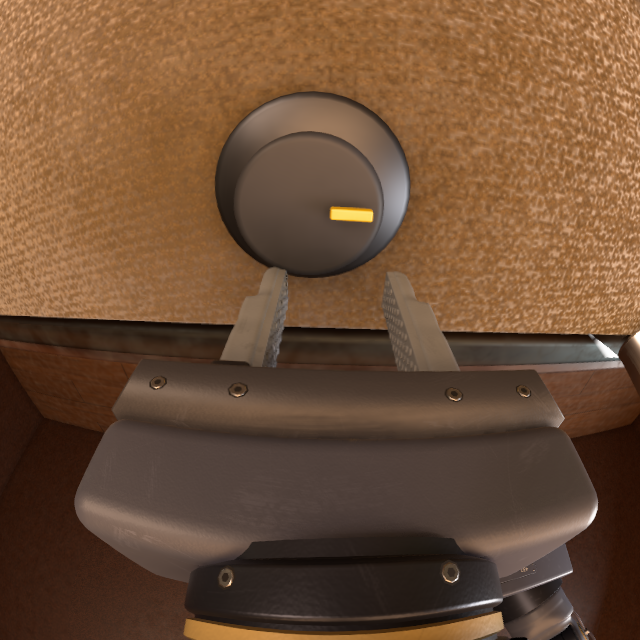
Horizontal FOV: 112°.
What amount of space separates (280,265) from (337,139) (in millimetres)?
64

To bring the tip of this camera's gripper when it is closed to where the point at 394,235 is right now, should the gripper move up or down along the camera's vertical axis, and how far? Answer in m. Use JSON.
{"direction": "up", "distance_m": 0.032}

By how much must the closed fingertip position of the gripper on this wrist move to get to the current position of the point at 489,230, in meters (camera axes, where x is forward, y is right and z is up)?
(0.022, 0.101, 0.041)

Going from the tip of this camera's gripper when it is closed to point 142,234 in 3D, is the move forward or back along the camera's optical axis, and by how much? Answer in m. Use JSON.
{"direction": "forward", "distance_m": 0.027}

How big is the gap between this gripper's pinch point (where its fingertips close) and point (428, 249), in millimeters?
74

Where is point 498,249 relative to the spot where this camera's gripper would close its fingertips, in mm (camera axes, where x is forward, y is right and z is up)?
(29, 111, 30)

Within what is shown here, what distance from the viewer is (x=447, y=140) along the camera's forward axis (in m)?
0.155

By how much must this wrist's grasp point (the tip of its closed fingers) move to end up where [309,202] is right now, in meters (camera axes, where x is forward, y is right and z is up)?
(-0.028, -0.013, 0.034)

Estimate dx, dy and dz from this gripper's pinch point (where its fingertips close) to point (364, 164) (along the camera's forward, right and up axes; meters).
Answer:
(-0.038, 0.011, 0.048)

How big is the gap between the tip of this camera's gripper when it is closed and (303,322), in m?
0.072

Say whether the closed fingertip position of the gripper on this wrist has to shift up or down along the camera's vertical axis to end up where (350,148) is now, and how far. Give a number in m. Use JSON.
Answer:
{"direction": "up", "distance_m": 0.054}

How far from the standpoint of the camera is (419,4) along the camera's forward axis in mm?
109

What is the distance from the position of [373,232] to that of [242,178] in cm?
6.3

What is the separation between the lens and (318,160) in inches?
4.87

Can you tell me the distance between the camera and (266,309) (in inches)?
4.86

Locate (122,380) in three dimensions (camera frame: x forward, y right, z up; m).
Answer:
(1.370, -0.962, -0.295)

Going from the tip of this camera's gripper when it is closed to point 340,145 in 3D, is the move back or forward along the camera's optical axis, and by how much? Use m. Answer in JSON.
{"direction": "back", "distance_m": 0.043}

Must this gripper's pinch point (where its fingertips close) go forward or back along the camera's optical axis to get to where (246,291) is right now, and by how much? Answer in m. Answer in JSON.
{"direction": "forward", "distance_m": 0.052}

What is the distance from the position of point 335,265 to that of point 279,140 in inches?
2.47

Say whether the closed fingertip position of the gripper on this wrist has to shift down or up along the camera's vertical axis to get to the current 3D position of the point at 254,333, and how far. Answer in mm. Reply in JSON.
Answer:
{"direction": "down", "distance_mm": 21}
